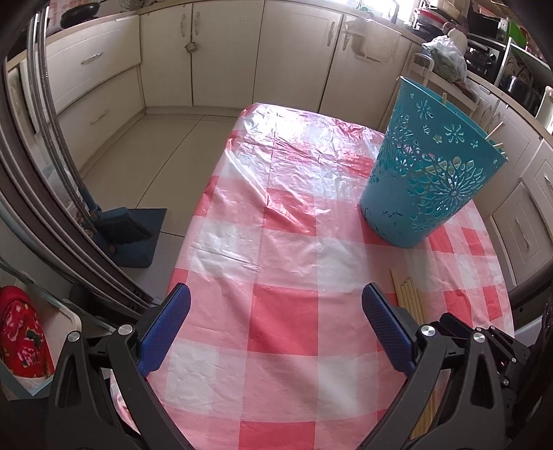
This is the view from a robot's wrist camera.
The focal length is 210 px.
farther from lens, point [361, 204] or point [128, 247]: point [128, 247]
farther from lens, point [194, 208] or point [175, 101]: point [175, 101]
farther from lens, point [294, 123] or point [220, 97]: point [220, 97]
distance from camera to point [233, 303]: 15.6 centimetres
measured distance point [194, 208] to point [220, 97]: 73.2 centimetres
